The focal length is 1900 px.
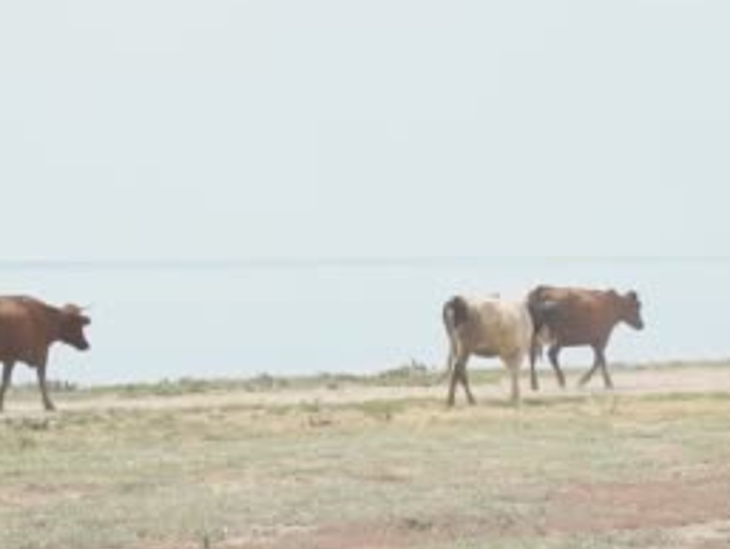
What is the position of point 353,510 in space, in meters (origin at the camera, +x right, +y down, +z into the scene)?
(-0.11, 2.32, 18.77)

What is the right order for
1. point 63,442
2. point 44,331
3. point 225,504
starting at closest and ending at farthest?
point 225,504 → point 63,442 → point 44,331

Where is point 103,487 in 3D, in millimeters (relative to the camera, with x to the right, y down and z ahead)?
(-2836, 2321, 20957)

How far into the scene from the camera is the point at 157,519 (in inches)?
722

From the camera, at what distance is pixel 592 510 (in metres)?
18.5

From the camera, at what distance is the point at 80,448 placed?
25.3 meters

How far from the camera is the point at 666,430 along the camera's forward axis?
26.2m

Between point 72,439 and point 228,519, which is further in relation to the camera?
point 72,439

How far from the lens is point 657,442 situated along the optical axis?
2468 cm

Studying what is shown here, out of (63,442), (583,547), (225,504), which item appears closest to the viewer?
(583,547)

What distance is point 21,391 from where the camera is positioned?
37.2m

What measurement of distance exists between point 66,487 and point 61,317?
13.1 meters

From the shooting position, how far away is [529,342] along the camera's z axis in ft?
113

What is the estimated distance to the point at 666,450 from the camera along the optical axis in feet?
77.4

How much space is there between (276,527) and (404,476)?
3.74m

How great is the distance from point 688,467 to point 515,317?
11640 mm

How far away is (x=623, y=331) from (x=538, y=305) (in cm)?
3737

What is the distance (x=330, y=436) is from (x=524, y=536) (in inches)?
366

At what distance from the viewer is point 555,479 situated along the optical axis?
20.9 m

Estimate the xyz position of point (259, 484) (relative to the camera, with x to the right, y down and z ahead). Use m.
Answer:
(-1.16, 2.33, 21.18)

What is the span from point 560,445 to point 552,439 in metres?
0.79

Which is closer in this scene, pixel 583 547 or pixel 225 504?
pixel 583 547

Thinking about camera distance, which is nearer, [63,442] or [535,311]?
[63,442]
